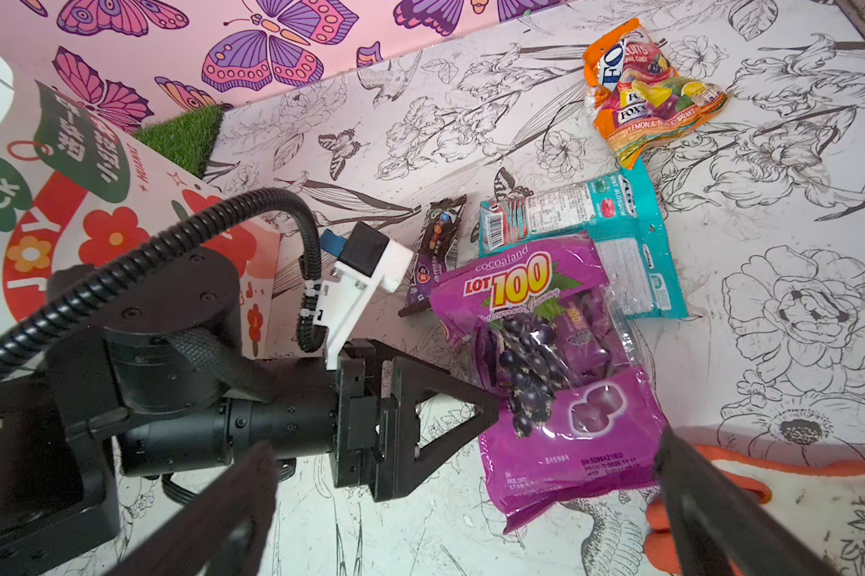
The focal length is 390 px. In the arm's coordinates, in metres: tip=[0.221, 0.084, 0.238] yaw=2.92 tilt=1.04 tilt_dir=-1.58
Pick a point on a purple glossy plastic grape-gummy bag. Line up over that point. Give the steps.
Purple glossy plastic grape-gummy bag: pixel (527, 305)
Spot straight below the gripper: (563, 484)
Offset right in the image ≈ -0.006 m
Offset up in the image ≈ 0.097 m
Image right, in the arm's axes = (cos(yaw), sin(yaw)) = (cos(2.92), sin(2.92)) = (-0.976, 0.220)
Image up, in the arm's axes = (-sin(yaw), cos(yaw)) = (-0.220, -0.976)
Move = offset right × image right + offset up × image up = -0.006 × (-0.976, 0.220) + 0.097 × (-0.220, -0.976) = (-0.015, -0.096) m
New position = tip + move = (0.221, 0.084) + (-0.015, -0.096) = (0.206, -0.012) m
Length of the move = √((-0.015)² + (-0.096)²) = 0.097 m
Already lined up (within 0.02 m)? 0.097 ≥ 0.02, so no
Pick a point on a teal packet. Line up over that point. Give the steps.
Teal packet: pixel (610, 205)
Spot straight below the gripper: (563, 484)
Offset right in the image ≈ 0.063 m
Offset up in the image ≈ 0.197 m
Image right, in the arm's axes = (cos(yaw), sin(yaw)) = (cos(2.92), sin(2.92)) = (-0.976, 0.220)
Image up, in the arm's axes = (-sin(yaw), cos(yaw)) = (-0.220, -0.976)
Move = offset right × image right + offset up × image up = 0.063 × (-0.976, 0.220) + 0.197 × (-0.220, -0.976) = (-0.105, -0.178) m
New position = tip + move = (0.221, 0.084) + (-0.105, -0.178) = (0.116, -0.094) m
Length of the move = √((-0.105)² + (-0.178)²) = 0.207 m
Already lined up (within 0.02 m)? 0.207 ≥ 0.02, so no
